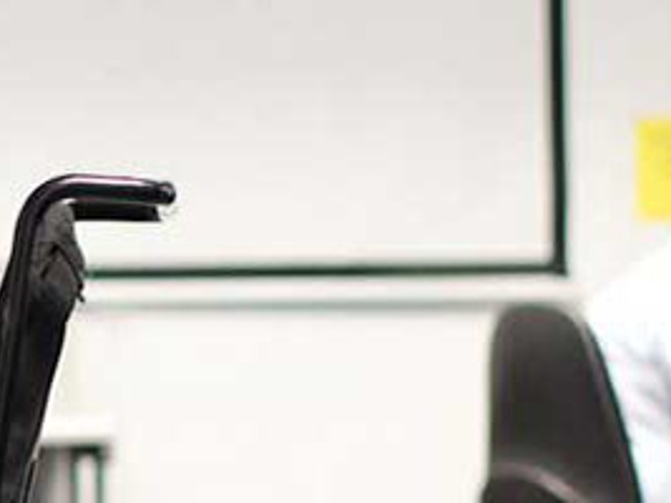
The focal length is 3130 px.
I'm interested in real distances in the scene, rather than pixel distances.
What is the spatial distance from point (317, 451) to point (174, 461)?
27cm

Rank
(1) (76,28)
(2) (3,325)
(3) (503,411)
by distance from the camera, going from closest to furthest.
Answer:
(2) (3,325) → (3) (503,411) → (1) (76,28)

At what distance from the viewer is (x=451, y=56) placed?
19.2 ft

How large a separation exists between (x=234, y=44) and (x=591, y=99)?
666 millimetres

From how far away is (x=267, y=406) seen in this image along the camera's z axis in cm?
578

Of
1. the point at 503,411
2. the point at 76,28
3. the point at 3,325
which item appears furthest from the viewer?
the point at 76,28

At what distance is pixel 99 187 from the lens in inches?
78.9

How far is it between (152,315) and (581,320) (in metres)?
2.39

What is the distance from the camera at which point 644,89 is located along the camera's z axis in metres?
5.88

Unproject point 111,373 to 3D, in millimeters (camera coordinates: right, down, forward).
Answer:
(-404, 221, 5664)

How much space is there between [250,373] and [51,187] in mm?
3776

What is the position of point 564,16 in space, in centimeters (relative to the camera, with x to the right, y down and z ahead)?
(42, -43, 586)

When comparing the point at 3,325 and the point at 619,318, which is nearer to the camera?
the point at 3,325

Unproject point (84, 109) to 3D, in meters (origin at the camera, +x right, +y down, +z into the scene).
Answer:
(-0.46, -0.26, 5.74)

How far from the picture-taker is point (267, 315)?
577cm

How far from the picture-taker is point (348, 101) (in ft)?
19.1

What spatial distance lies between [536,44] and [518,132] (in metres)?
0.17

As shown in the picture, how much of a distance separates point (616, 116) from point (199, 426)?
3.15 feet

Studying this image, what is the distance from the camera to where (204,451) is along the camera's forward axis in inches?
227

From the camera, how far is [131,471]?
5703 mm

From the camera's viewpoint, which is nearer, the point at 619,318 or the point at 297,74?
the point at 619,318

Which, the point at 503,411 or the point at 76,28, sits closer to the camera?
the point at 503,411

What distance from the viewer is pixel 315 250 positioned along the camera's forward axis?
19.1ft
